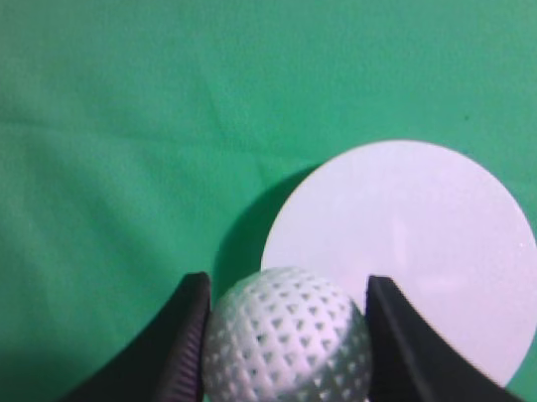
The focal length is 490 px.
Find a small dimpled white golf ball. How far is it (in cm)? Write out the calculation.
Position in the image: (288, 344)
Endpoints: (203, 354), (370, 354)
Span in pixels = 370 - 203 = 167 px
Real span: about 3.4 cm
Distance = focal length * real span / span in pixels = 490 * 3.4 / 167 = 10.0 cm
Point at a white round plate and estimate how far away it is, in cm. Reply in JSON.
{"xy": [405, 210], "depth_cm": 20.9}
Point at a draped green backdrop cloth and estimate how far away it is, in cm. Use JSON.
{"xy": [151, 106], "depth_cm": 23.3}
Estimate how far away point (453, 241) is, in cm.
20.8
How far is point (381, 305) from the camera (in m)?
0.101
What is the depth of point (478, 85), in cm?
22.0
